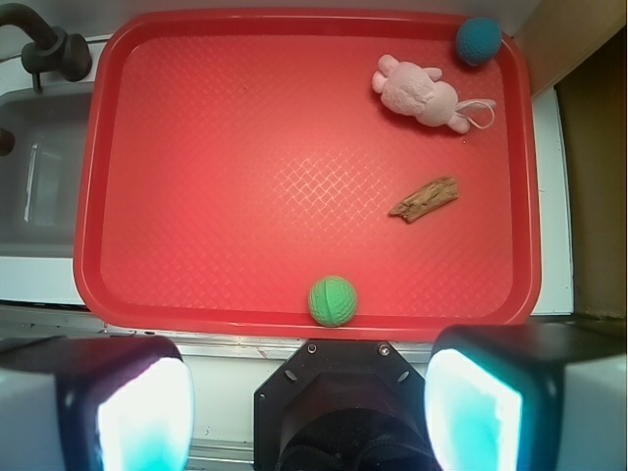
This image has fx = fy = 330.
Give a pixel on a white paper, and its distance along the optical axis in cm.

not in view

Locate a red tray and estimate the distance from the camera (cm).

<108, 147>, 30.4 centimetres

